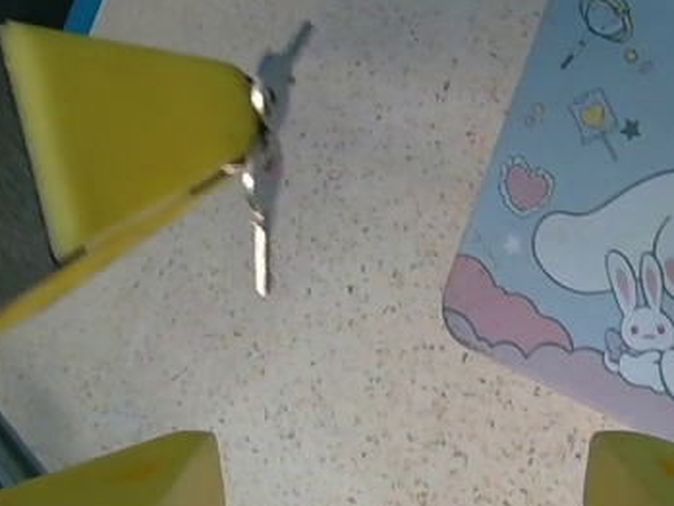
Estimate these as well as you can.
Seen from the camera, which is farther off, pixel (x=479, y=172) or pixel (x=327, y=201)? pixel (x=327, y=201)
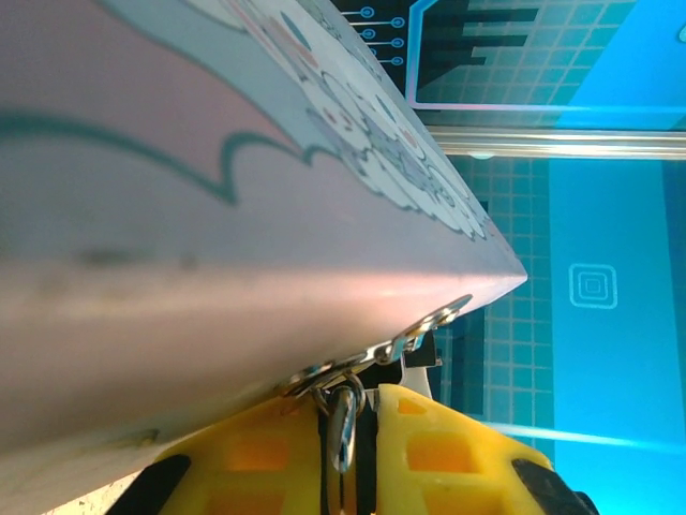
Seen from the camera, which is farther off, pixel (x=177, y=88) or pixel (x=642, y=256)? pixel (x=642, y=256)
